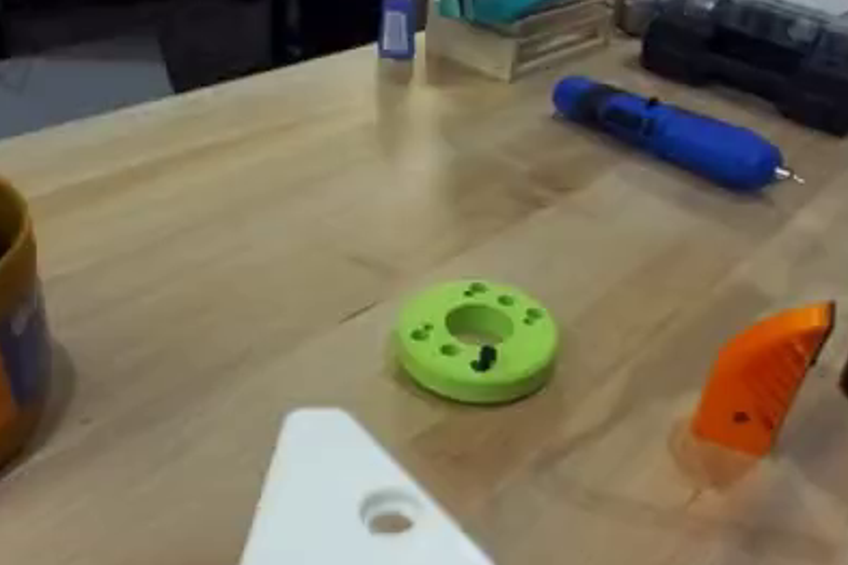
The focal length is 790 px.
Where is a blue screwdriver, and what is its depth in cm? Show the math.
Position in the image: (693, 141)
Edge pixels: (557, 86), (800, 183)
Size in pixels = sqrt((800 - 557)^2 + (183 - 86)^2) = 262 px
Real size ≈ 22.7 cm
Distance = focal length * real size / size in pixels = 790 * 22.7 / 262 = 68.4 cm
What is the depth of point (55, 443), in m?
0.357
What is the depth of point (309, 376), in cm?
41.2
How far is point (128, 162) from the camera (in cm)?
56.4
